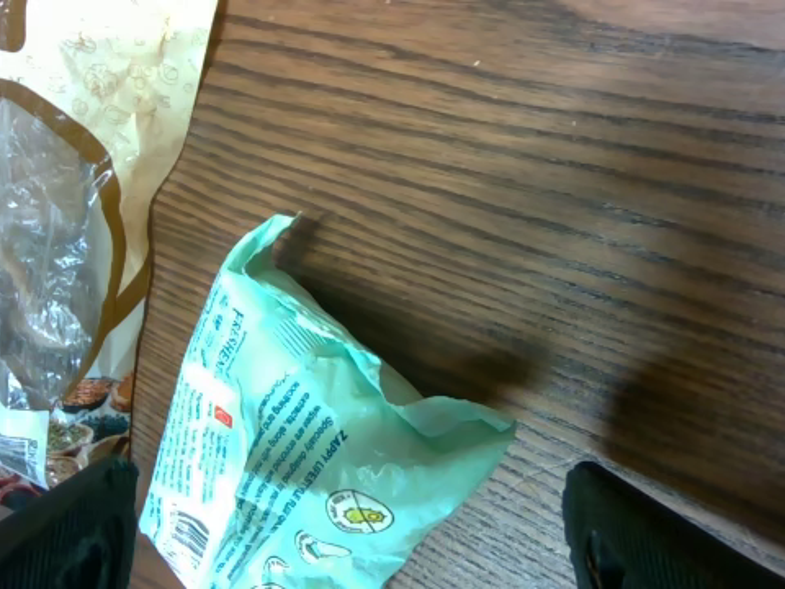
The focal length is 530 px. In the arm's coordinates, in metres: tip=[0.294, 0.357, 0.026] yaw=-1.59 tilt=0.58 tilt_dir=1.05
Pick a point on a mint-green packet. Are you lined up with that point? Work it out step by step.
Mint-green packet: at (318, 458)
Going straight down, the gripper lands at: (360, 486)
Gap right in the image: about -0.006 m
Gap up in the image: about 0.006 m
Image right, in the arm's axes = (cos(yaw), sin(yaw)) = (cos(-1.59), sin(-1.59)) = (-0.019, -1.000)
Image up, in the arm's axes = (-sin(yaw), cos(yaw)) = (1.000, -0.019)
Move = gap right * image right + gap up * image up = -0.006 * (-0.019, -1.000) + 0.006 * (1.000, -0.019) = (0.006, 0.006) m
Target = tip + move = (0.294, 0.357) + (0.006, 0.006) = (0.300, 0.363) m
Length of the move = sqrt(0.006^2 + 0.006^2) = 0.008 m
Lined up (within 0.02 m)? 0.008 < 0.02, so yes
